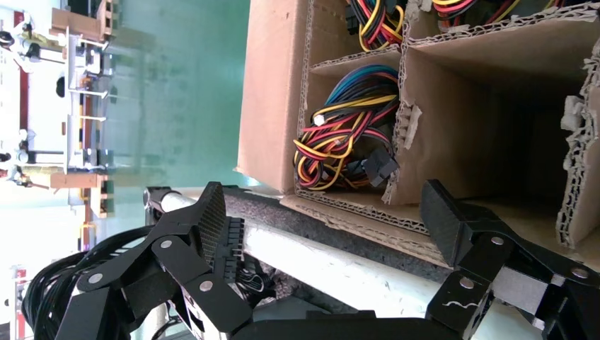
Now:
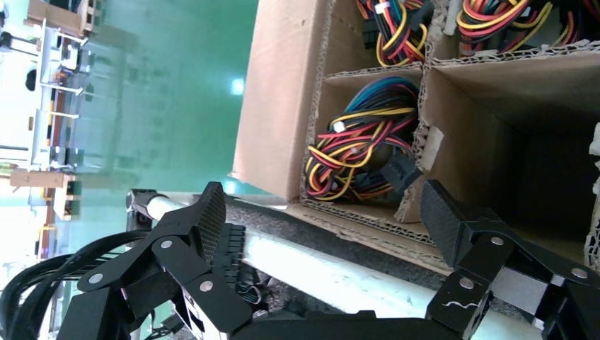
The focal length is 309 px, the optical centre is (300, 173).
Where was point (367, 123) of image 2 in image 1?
[347, 115]
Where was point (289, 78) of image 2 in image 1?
[278, 71]
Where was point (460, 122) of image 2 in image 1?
[448, 103]
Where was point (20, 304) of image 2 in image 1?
[43, 297]
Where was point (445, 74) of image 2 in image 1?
[422, 53]
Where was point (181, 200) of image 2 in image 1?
[192, 195]
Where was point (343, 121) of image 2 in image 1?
[323, 114]
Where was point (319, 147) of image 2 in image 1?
[303, 141]
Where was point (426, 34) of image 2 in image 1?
[403, 14]
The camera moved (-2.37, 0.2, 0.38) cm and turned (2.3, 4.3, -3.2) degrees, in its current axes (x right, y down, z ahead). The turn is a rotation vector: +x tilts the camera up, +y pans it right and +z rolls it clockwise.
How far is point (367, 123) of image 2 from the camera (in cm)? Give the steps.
Same point in image 1: (347, 115)
Lens distortion: small
Without the rotation = (347, 115) rotated by (-2.3, -4.3, 3.2) degrees = (326, 130)
Parallax in x = 326 - 367 = -41 px
Pixels from centre = 326 - 300 = 26 px
Depth = (focal length * move right - pixels from centre * move ahead) / parallax = (309 * (-2.37) - 26 * 0.38) / (-41) = (-732.33 - 9.88) / (-41) = -742.21 / (-41) = 18.1 cm
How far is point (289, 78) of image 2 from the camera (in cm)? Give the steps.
Same point in image 1: (278, 71)
Lens distortion: small
Without the rotation = (278, 71) rotated by (-2.3, -4.3, 3.2) degrees = (260, 82)
Parallax in x = 260 - 289 = -29 px
Pixels from centre = 260 - 300 = -40 px
Depth = (focal length * move right - pixels from centre * move ahead) / parallax = (309 * (-2.37) - (-40) * 0.38) / (-29) = (-732.33 - (-15.2)) / (-29) = -717.13 / (-29) = 24.7 cm
